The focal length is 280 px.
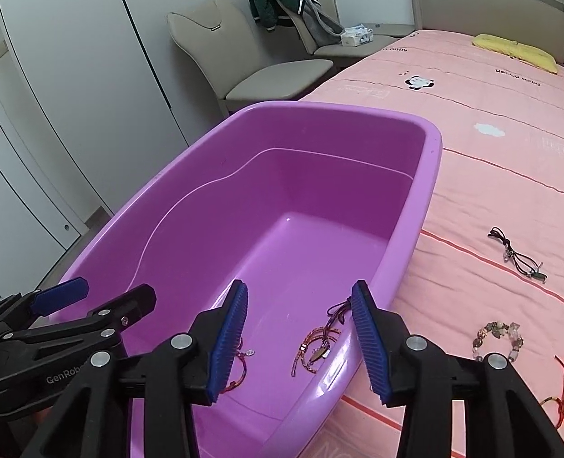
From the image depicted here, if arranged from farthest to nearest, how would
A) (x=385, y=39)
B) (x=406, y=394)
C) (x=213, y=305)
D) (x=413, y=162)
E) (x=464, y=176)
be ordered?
(x=385, y=39)
(x=464, y=176)
(x=213, y=305)
(x=413, y=162)
(x=406, y=394)

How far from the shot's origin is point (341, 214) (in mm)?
388

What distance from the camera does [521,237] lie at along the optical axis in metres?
0.306

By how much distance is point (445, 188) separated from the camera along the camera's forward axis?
407mm

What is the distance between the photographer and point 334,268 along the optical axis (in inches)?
14.38

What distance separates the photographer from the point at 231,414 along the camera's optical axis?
0.880ft

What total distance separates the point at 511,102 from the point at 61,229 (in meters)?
2.319

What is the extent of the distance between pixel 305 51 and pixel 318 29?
0.433 m

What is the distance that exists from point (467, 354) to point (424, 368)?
258 mm

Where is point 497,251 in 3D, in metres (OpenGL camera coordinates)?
(0.300, -0.033, -0.306)

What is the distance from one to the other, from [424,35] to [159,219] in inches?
61.82

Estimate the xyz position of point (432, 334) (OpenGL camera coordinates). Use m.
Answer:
(0.169, -0.121, -0.270)

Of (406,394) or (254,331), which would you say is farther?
(254,331)

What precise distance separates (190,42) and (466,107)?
1.046 metres

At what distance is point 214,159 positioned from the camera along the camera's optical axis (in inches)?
12.80

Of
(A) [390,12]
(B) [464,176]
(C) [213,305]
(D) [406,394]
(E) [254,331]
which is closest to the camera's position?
(D) [406,394]

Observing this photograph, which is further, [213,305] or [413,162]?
[213,305]

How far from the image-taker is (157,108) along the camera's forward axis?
1.131 metres

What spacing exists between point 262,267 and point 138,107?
109.2 cm

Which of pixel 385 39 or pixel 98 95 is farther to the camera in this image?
pixel 385 39

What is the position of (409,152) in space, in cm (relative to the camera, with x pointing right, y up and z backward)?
(12.9, 7.8, -25.7)

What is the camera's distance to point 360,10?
1529 mm

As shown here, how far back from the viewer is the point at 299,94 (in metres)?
0.947
